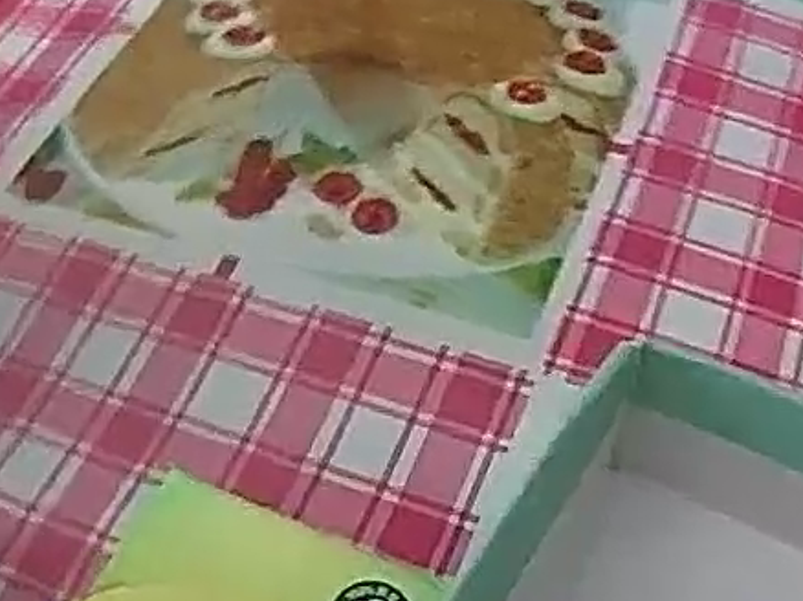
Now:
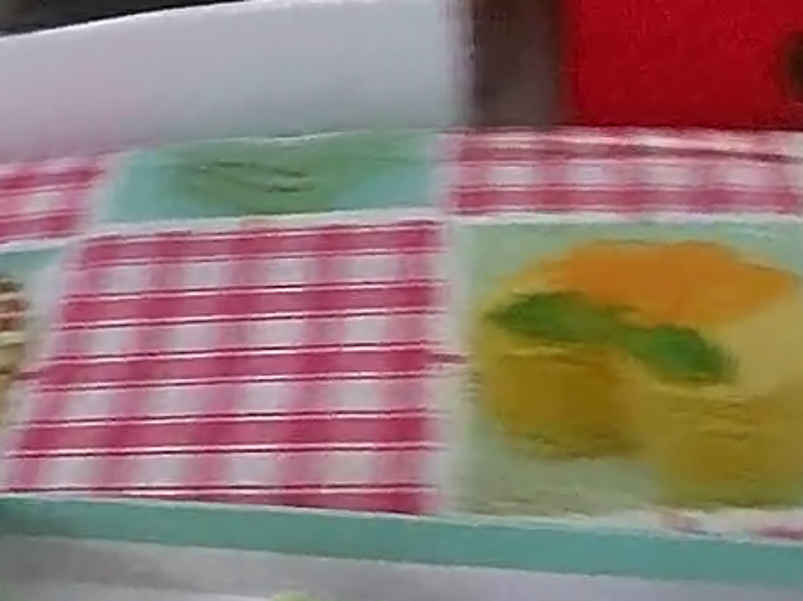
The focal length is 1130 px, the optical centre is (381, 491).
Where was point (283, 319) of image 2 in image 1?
out of view
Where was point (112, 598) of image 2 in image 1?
[766, 554]
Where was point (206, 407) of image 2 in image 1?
out of view
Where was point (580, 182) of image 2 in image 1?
out of view
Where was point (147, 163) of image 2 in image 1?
out of view
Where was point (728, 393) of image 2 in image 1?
out of view
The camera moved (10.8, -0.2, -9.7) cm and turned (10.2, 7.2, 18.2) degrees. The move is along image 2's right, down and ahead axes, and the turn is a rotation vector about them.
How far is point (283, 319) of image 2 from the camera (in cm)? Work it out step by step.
Same point in image 1: out of view, so can't triangulate
Depth ≈ 32.8 cm
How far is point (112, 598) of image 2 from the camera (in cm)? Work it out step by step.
Same point in image 1: (766, 554)
Lens distortion: too large to triangulate
Depth ≈ 26.6 cm
